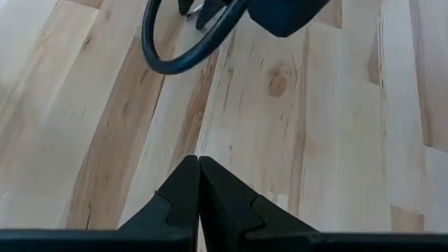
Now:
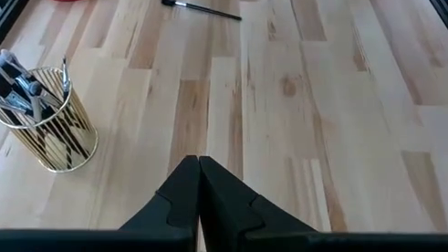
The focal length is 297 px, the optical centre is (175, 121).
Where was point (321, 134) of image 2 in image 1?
[301, 160]
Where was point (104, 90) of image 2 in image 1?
[21, 25]
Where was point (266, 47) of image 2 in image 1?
hidden
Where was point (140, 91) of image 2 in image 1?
[74, 39]
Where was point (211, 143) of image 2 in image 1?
[152, 139]
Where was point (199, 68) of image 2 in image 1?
[165, 25]
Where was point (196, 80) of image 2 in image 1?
[156, 42]
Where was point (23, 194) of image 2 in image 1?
out of view
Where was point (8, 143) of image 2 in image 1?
out of view
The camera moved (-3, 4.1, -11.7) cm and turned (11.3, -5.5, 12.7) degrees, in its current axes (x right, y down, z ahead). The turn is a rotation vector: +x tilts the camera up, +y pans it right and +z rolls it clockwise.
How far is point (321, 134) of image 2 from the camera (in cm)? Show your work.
In image 1: (301, 160)
Lens distortion: small
Corrected for the turn = (301, 160) rotated by (-11.3, 5.5, -12.7) degrees = (355, 190)
Disparity in y = 190 - 134 = 56 px
Pixels from centre = 190 - 121 = 69 px
Depth = (focal length * move down - pixels from centre * move ahead) / disparity = (297 * 4.1 - 69 * (-11.7)) / 56 = (1217.7 - (-807.3)) / 56 = 2025 / 56 = 36.2 cm
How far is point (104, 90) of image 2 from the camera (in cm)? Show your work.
In image 1: (21, 25)
Lens distortion: small
Corrected for the turn = (21, 25) rotated by (-11.3, 5.5, -12.7) degrees = (50, 119)
Disparity in x = 50 - 104 = -54 px
Pixels from centre = 50 - 175 = -125 px
Depth = (focal length * move right - pixels from centre * move ahead) / disparity = (297 * (-3) - (-125) * (-11.7)) / (-54) = (-891 - 1462.5) / (-54) = -2353.5 / (-54) = 43.6 cm
